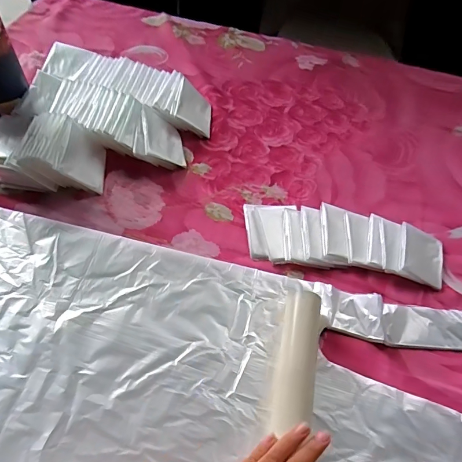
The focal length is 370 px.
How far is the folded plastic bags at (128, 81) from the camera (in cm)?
59.2
